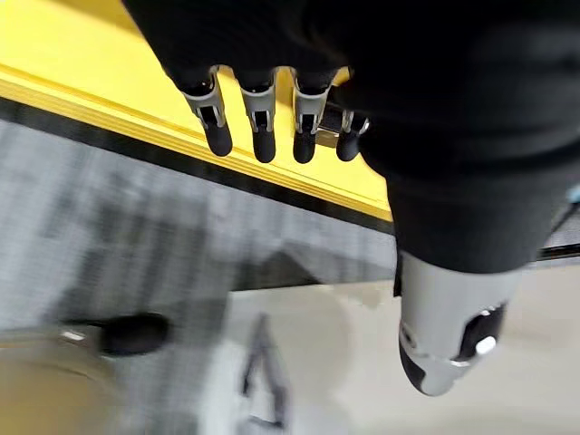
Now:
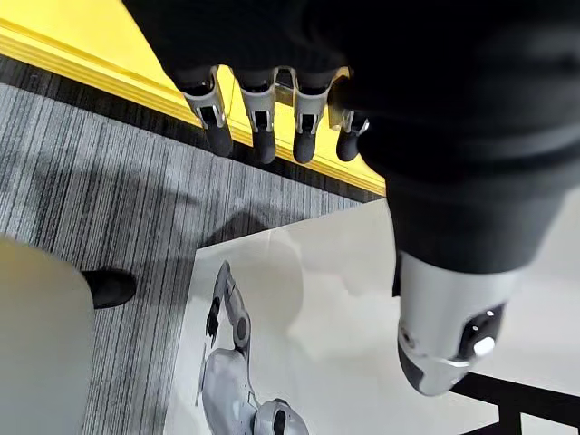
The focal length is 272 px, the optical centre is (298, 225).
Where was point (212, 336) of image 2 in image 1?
[248, 399]
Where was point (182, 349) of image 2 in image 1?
[214, 403]
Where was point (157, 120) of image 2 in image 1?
[200, 168]
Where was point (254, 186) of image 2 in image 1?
[291, 224]
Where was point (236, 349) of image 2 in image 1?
[275, 423]
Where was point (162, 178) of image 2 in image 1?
[202, 219]
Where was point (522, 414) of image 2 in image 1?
out of view
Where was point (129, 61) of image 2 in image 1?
[176, 113]
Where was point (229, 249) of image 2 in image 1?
[267, 299]
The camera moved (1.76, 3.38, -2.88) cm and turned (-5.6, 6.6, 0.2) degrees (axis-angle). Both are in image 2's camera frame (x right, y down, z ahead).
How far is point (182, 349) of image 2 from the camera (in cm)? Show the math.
In image 1: (214, 403)
Lens distortion: small
With the camera's turn undone = (214, 403) rotated by (5.6, -6.6, -0.2) degrees = (185, 374)
Disparity in y = 374 - 349 = 25 px
Pixels from centre = 374 - 225 = 149 px
Depth = (focal length · move down - pixels from centre · move ahead) / disparity = (272 · 3.38 - 149 · (-2.88)) / 25 = (919.36 - (-429.12)) / 25 = 1348.48 / 25 = 53.9 cm
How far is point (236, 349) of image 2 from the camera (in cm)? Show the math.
In image 1: (275, 423)
Lens distortion: small
With the camera's turn undone = (275, 423) rotated by (5.6, -6.6, -0.2) degrees = (246, 388)
Disparity in y = 388 - 349 = 39 px
Pixels from centre = 388 - 225 = 163 px
Depth = (focal length · move down - pixels from centre · move ahead) / disparity = (272 · 3.38 - 163 · (-2.88)) / 39 = (919.36 - (-469.44)) / 39 = 1388.8 / 39 = 35.6 cm
